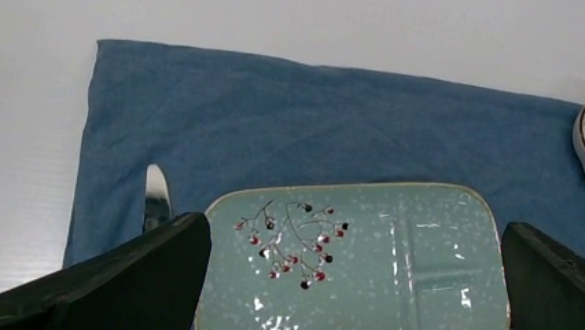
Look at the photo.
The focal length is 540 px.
What lateral correction lines the TCP up with the blue cloth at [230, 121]?
left: 4.0 inches
Can you see if the plate at [345, 286] is left of the fingertips?
yep
How much more must the gripper move forward for its fingers to be level with the blue cloth?
7.7 inches
How far should the end effector advance along its axis to be level with the plate at [345, 286]?
3.8 inches
